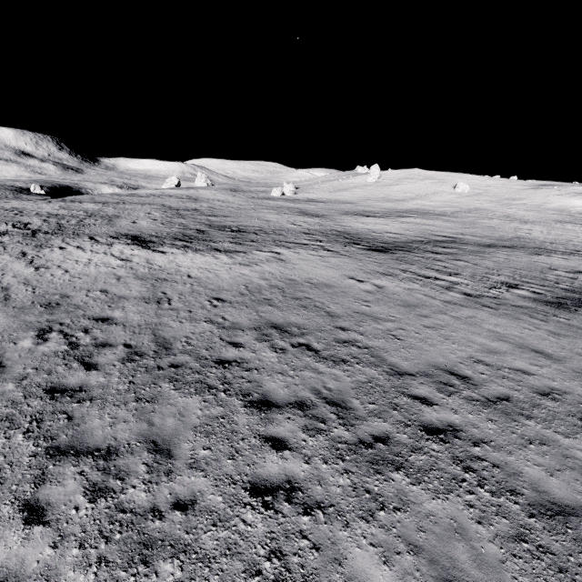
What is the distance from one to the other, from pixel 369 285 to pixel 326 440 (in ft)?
36.2

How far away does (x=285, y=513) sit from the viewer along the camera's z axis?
491 cm

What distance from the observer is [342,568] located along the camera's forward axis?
4242 mm

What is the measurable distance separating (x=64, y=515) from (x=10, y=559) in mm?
678

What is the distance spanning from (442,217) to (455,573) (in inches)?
2036

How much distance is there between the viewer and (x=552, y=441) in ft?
21.8

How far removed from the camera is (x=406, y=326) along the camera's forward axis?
38.4ft

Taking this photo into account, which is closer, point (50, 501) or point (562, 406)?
point (50, 501)

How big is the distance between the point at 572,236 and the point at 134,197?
68.8 m

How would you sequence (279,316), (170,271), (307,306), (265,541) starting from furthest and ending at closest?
(170,271)
(307,306)
(279,316)
(265,541)

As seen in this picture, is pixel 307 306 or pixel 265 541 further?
pixel 307 306

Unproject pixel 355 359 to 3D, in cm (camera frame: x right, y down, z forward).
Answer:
(205, 220, 930)

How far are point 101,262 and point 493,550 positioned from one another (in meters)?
20.3

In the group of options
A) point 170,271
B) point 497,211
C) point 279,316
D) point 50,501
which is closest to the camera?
point 50,501

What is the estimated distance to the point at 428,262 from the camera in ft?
72.4

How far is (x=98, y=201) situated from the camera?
4612 cm

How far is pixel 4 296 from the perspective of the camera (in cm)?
1218

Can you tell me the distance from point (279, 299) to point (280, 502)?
30.0 feet

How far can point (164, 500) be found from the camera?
499cm

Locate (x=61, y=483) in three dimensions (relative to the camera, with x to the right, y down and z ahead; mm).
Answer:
(-4075, 3413, 5164)

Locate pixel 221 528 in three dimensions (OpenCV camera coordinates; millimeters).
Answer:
(-1108, 3789, 4637)

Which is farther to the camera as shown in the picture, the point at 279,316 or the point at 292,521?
the point at 279,316

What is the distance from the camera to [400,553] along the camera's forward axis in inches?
176
